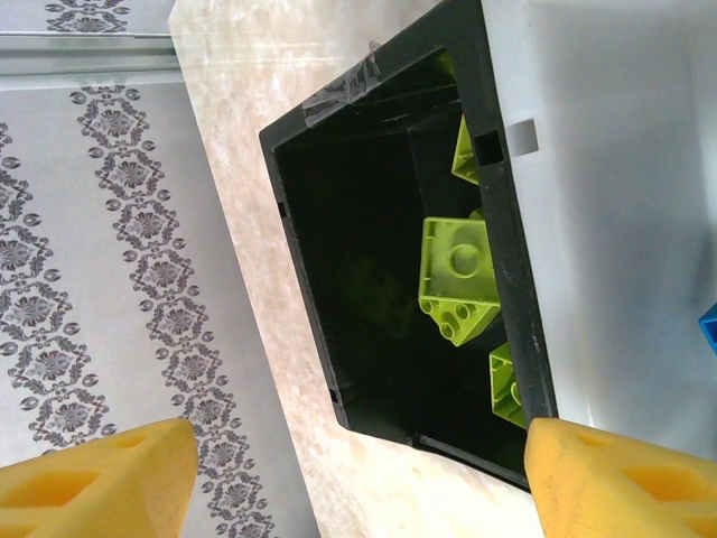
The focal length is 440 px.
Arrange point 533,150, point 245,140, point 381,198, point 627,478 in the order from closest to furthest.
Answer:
point 627,478 → point 533,150 → point 381,198 → point 245,140

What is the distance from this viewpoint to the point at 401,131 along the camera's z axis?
0.220 metres

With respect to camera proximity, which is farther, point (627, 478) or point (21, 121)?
point (21, 121)

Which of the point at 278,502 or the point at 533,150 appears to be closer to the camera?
the point at 533,150

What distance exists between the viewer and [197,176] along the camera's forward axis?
0.544 meters

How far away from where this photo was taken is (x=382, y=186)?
8.45 inches

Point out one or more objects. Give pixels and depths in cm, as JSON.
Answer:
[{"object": "black container", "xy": [336, 223], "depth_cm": 20.2}]

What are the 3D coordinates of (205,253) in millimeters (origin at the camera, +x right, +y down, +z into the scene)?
(-191, -25, 548)

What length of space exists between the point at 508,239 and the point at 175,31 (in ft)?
1.573

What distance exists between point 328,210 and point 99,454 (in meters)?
0.143

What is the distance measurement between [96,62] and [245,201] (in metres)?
0.235

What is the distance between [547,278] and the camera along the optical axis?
0.324 ft

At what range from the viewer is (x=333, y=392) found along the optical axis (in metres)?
0.208

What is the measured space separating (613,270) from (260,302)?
0.412 m

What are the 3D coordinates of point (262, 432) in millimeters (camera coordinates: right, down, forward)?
(-128, 211, 585)

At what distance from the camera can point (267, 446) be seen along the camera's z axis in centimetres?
58.8

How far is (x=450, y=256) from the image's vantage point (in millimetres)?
183

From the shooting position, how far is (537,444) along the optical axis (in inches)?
3.49
